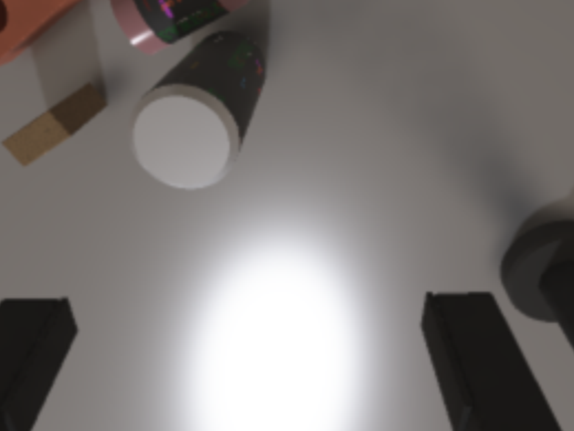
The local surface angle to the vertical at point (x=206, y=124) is 89 degrees.
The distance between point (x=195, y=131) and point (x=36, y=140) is 15cm.
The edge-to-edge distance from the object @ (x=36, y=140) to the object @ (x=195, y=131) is 7cm.
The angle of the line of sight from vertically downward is 32 degrees.
